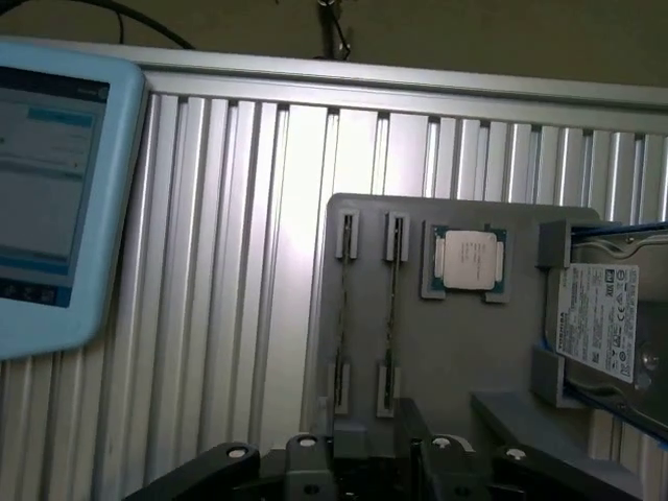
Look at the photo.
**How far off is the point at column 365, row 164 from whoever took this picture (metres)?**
around 0.322 metres

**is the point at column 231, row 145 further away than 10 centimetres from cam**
yes

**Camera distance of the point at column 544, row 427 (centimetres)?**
around 23.9 centimetres

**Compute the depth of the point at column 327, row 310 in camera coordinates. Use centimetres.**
around 30.9 centimetres

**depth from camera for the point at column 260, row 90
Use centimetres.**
around 32.5 centimetres

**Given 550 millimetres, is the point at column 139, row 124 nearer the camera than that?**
yes

